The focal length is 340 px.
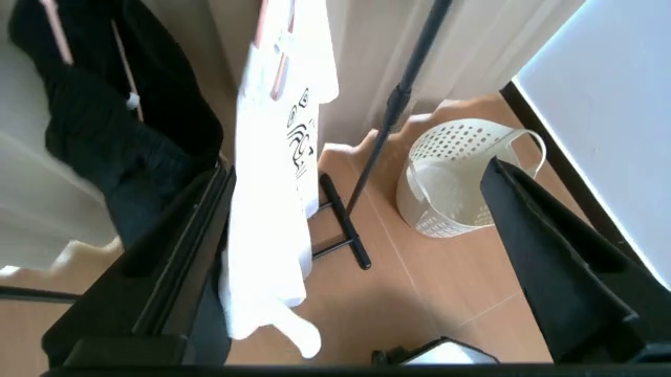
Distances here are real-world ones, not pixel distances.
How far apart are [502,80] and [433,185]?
0.49m

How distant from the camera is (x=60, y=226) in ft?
3.29

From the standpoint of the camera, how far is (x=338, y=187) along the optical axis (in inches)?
54.63

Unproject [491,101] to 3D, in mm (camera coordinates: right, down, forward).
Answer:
(721, -402, 1539)

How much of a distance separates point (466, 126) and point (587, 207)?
67.1 cm

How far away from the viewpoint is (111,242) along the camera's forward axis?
1243 millimetres

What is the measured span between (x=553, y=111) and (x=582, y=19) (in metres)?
0.35

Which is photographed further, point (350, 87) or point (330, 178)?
point (330, 178)

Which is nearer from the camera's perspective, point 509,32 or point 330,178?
point 509,32

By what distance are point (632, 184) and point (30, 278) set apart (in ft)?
7.06

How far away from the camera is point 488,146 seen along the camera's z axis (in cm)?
122.1

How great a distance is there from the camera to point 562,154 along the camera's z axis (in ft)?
4.54

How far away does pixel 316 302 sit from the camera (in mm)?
1217

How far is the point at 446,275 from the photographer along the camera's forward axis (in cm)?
127.8

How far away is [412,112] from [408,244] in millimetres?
521

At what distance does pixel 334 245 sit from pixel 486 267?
1.929ft

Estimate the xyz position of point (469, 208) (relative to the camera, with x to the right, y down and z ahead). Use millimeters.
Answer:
(535, 76, 1328)

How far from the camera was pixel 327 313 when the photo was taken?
1.21m

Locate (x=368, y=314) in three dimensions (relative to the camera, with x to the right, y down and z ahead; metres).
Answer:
(0.129, 0.447, 1.214)

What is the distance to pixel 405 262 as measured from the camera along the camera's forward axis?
1.29 meters
